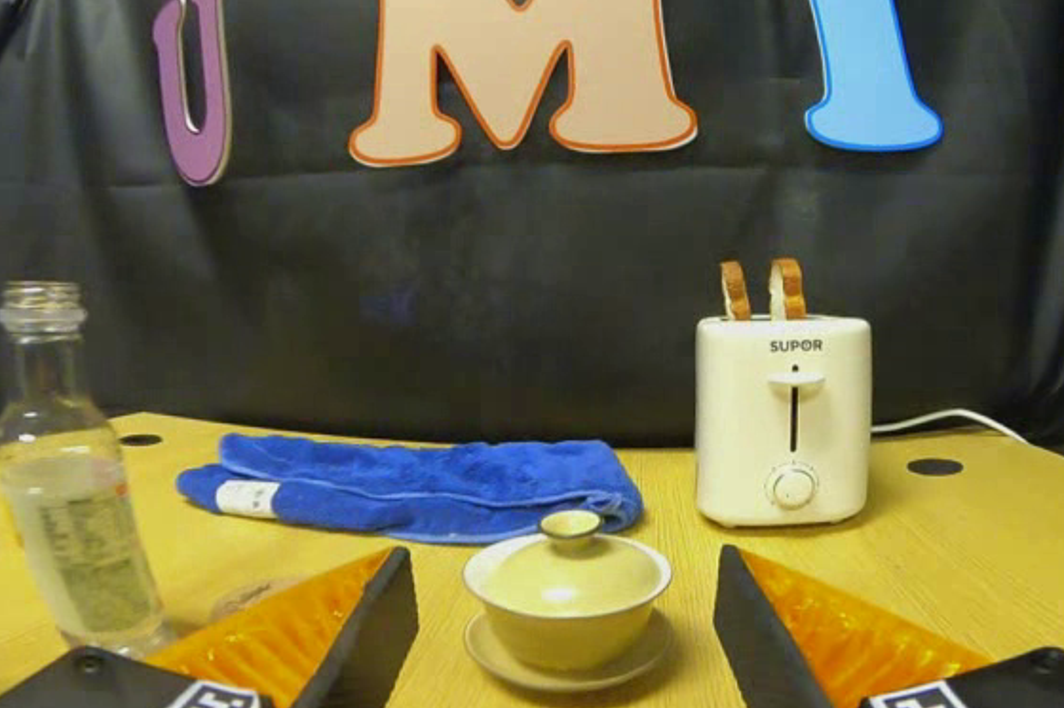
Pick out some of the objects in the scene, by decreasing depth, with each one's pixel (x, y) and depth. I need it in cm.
- blue towel: [474, 492]; 44.8 cm
- white toaster: [783, 407]; 39.9 cm

